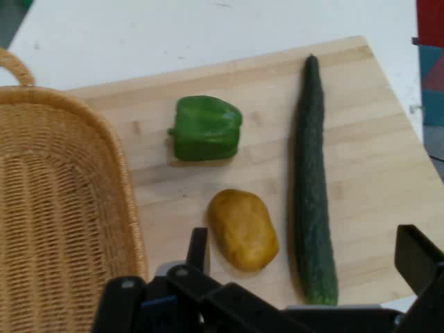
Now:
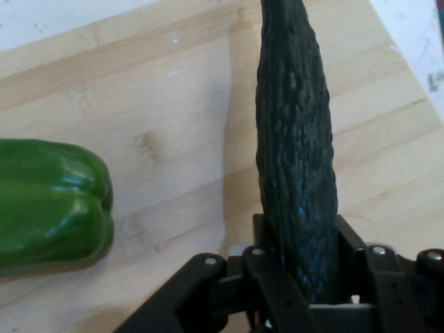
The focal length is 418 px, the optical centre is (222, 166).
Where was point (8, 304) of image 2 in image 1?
[185, 176]
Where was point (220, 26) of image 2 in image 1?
[297, 67]
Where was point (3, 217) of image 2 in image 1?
[204, 123]
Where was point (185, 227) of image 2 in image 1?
[270, 156]
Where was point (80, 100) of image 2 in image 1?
[224, 94]
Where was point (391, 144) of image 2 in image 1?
[381, 132]
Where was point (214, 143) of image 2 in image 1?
[288, 120]
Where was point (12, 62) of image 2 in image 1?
[193, 73]
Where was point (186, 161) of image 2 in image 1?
[273, 127]
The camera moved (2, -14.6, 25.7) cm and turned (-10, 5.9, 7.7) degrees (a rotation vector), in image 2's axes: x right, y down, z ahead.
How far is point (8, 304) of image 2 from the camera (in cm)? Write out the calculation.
Match in image 1: (185, 176)
Lens distortion: small
Corrected for the turn = (185, 176) rotated by (10, -5.9, -7.7) degrees = (137, 110)
Disparity in y = 110 - 304 = -194 px
Pixels from centre = 110 - 166 = -56 px
Depth = (focal length · move down - pixels from centre · move ahead) / disparity = (418 · (-14.6) - (-56) · 25.7) / (-194) = (-6102.8 - (-1439.2)) / (-194) = -4663.6 / (-194) = 24.0 cm
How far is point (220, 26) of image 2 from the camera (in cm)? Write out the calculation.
Match in image 1: (297, 67)
Lens distortion: small
Corrected for the turn = (297, 67) rotated by (10, -5.9, -7.7) degrees = (237, -19)
Disparity in y = -19 - 26 = -45 px
Pixels from centre = -19 - 166 = -185 px
Depth = (focal length · move down - pixels from centre · move ahead) / disparity = (418 · (-14.6) - (-185) · 25.7) / (-45) = (-6102.8 - (-4754.5)) / (-45) = -1348.3 / (-45) = 30.0 cm
